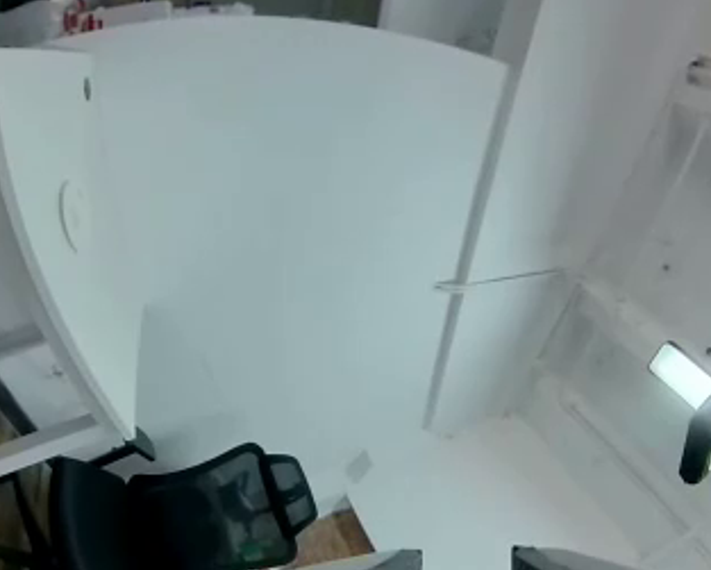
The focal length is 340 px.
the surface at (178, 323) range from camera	140 cm.
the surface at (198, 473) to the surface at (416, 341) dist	126 cm.
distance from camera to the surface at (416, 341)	193 cm.
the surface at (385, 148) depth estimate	136 cm.
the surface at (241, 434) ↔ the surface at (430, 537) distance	138 cm.
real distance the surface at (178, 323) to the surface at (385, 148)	103 cm.
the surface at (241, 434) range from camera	178 cm.
